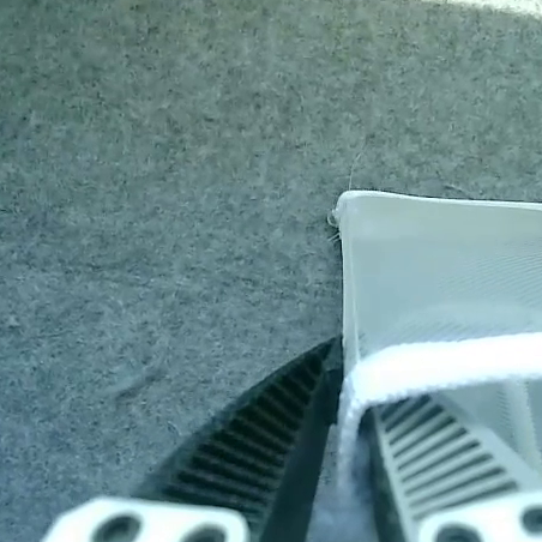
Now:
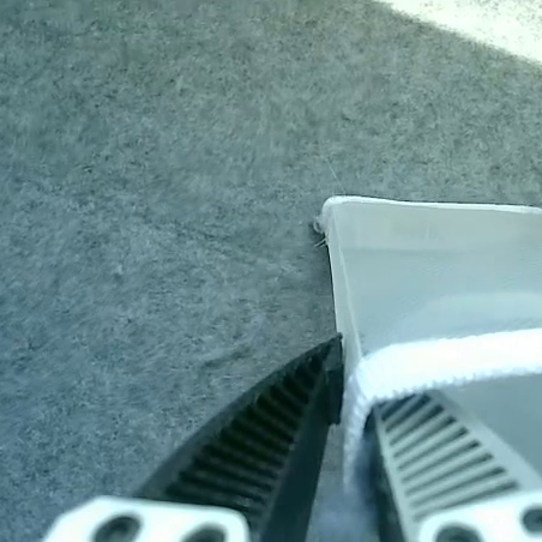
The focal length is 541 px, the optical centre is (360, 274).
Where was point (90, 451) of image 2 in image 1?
[25, 505]
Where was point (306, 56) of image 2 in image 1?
[157, 63]
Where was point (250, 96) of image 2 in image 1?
[108, 116]
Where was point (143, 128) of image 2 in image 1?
[7, 172]
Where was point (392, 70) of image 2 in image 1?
[248, 58]
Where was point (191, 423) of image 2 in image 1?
[117, 457]
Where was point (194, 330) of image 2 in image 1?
[101, 364]
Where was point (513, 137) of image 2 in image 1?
[383, 102]
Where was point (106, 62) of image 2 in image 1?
out of view
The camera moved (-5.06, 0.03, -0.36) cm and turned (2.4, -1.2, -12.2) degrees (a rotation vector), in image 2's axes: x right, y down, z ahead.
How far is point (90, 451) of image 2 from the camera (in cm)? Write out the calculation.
Match in image 1: (25, 505)
Lens distortion: small
Without the rotation = (25, 505) rotated by (-2.4, 1.2, 12.2) degrees = (-8, 453)
Parallax in x = -8 − 90 = -98 px
Pixels from centre = -8 − 360 = -368 px
Depth = (focal length × move right − pixels from centre × move ahead) / parallax = (541 × (-5.06) − (-368) × (-0.36)) / (-98) = (-2737.46 − 132.48) / (-98) = -2869.94 / (-98) = 29.3 cm
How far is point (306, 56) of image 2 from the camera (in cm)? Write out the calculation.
Match in image 1: (157, 63)
Lens distortion: small
Without the rotation = (157, 63) rotated by (-2.4, 1.2, 12.2) degrees = (218, 54)
Parallax in x = 218 − 306 = -88 px
Pixels from centre = 218 − 360 = -142 px
Depth = (focal length × move right − pixels from centre × move ahead) / parallax = (541 × (-5.06) − (-142) × (-0.36)) / (-88) = (-2737.46 − 51.12) / (-88) = -2788.58 / (-88) = 31.7 cm
